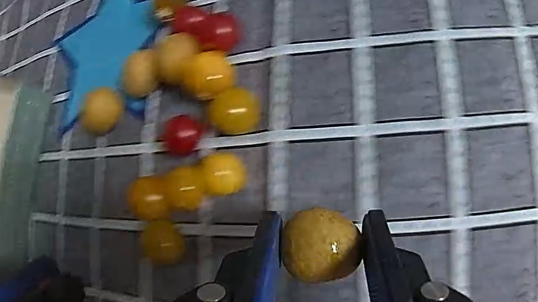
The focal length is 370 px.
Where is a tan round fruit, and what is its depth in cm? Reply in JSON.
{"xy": [321, 241], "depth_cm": 10.7}
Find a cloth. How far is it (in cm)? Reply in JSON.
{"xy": [473, 82], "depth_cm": 15.4}
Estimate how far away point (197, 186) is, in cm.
15.9
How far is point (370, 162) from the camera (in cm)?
15.7
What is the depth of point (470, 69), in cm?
15.6
